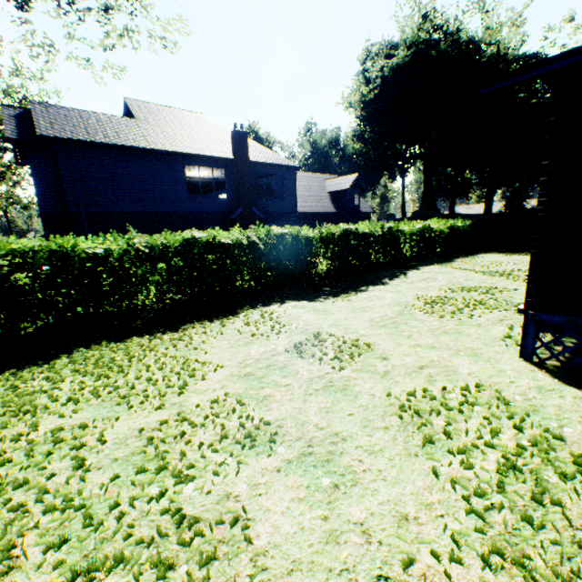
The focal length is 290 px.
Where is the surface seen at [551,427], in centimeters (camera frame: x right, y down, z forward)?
(300, 157, 335)

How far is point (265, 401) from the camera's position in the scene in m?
4.17

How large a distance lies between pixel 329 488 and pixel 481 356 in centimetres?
429

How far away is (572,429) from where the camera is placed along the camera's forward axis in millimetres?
3301

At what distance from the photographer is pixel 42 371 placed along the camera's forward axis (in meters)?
5.35

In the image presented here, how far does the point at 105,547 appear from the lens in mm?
2328

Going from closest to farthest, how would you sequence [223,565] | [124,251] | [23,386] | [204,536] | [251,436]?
[223,565] < [204,536] < [251,436] < [23,386] < [124,251]

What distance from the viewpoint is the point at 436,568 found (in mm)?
2066

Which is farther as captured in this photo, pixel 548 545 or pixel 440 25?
pixel 440 25

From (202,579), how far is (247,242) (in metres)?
9.34

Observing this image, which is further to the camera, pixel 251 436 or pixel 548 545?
pixel 251 436

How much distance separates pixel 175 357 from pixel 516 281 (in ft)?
41.0

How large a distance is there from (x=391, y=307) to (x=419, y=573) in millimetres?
7448

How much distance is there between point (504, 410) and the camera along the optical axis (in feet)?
12.1

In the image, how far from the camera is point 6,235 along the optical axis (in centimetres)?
7888

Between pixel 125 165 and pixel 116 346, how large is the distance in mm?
13753

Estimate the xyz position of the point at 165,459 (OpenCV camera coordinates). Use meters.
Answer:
(-1.36, 1.83, 3.15)

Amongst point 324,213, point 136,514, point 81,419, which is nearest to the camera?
point 136,514

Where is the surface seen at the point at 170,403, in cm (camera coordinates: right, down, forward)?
(-176, 164, 426)

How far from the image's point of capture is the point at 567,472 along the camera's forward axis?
2725 millimetres

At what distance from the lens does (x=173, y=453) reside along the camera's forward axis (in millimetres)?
3293

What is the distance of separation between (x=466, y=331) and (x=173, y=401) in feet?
21.2

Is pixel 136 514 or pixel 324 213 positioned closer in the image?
pixel 136 514
